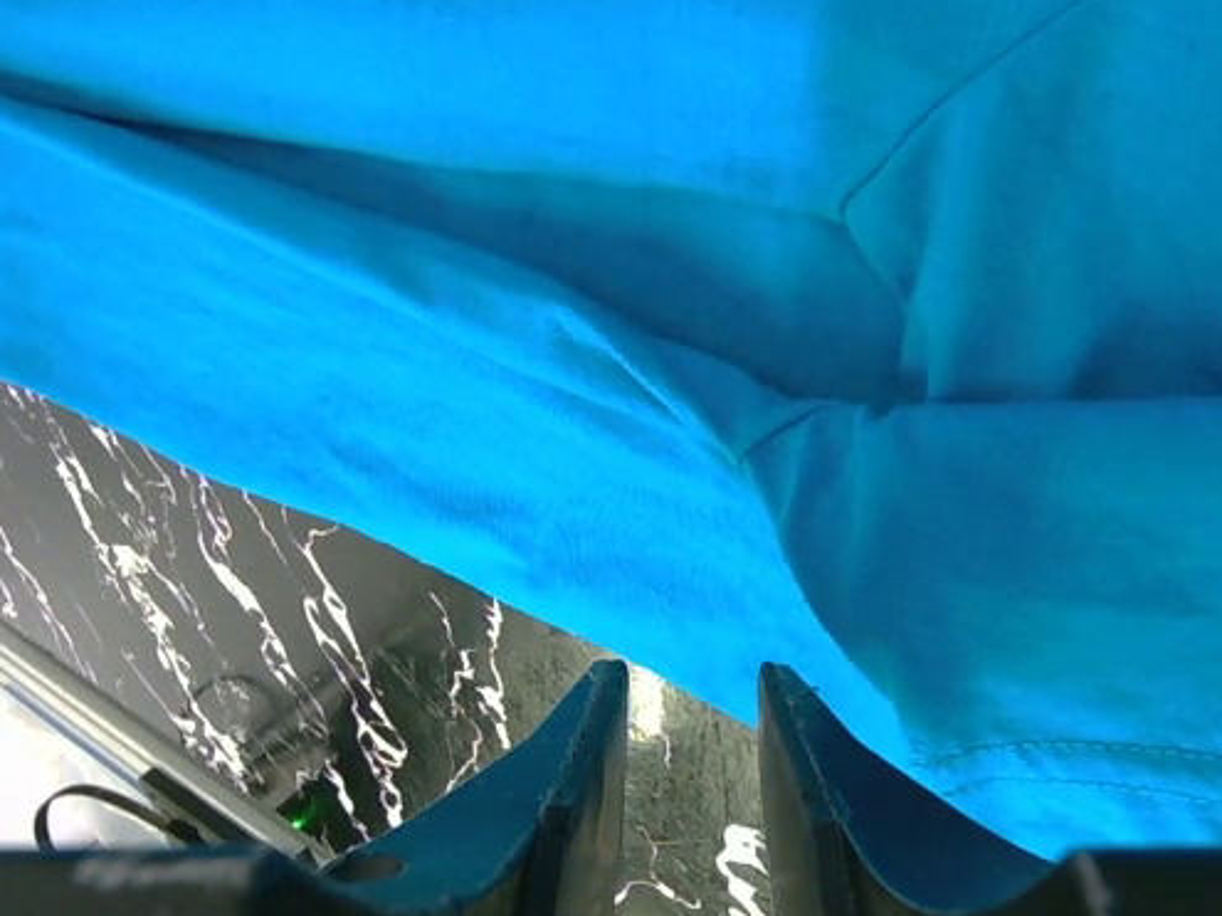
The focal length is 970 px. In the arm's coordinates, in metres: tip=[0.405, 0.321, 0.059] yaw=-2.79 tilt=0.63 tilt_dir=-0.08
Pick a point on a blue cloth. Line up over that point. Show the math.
Blue cloth: pixel (968, 339)
Spot straight below the gripper: (814, 549)
Gap right in the image ≈ 0.025 m
Gap up in the image ≈ 0.050 m
Image right, in the arm's axes = (cos(yaw), sin(yaw)) = (cos(-2.79), sin(-2.79)) = (-0.939, -0.344)
Image up, in the arm's axes = (-sin(yaw), cos(yaw)) = (0.344, -0.939)
Move = gap right · image right + gap up · image up = 0.025 · (-0.939, -0.344) + 0.050 · (0.344, -0.939) = (-0.006, -0.056) m
New position = tip + move = (0.405, 0.321) + (-0.006, -0.056) = (0.399, 0.265) m
Length of the move = √((-0.006)² + (-0.056)²) = 0.056 m
Lined up before the move (within 0.02 m)? 0.056 ≥ 0.02, so no
